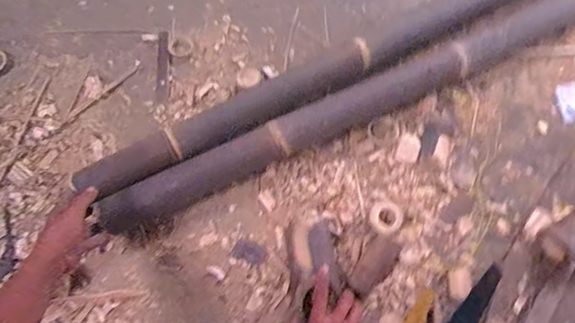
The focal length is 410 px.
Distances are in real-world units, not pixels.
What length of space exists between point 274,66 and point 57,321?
60.0cm

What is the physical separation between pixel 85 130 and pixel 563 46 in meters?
0.999

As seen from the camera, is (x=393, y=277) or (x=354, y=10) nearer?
(x=393, y=277)

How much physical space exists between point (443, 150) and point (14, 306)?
791mm

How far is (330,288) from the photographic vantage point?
26.33 inches

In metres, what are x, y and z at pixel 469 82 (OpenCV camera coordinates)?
(0.375, -0.164, 0.840)

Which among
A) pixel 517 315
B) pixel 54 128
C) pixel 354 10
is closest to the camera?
pixel 517 315

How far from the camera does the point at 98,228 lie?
68.4cm

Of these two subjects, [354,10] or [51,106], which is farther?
[354,10]

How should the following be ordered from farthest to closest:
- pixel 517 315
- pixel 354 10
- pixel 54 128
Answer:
pixel 354 10 > pixel 54 128 > pixel 517 315

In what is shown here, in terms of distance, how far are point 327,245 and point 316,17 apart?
20.21 inches

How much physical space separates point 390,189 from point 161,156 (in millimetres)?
422

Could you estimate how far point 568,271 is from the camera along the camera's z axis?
2.344 feet

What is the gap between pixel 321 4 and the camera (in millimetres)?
931

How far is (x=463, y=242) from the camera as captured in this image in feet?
2.448

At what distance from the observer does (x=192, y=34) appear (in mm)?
871

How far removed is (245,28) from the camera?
890mm

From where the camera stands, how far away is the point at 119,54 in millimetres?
844

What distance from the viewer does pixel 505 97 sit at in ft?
2.755

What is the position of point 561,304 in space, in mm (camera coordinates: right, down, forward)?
(471, 245, 701)

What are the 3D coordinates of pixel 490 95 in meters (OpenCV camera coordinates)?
(0.418, -0.135, 0.840)

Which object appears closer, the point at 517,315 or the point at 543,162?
the point at 517,315

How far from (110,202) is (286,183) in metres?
0.308
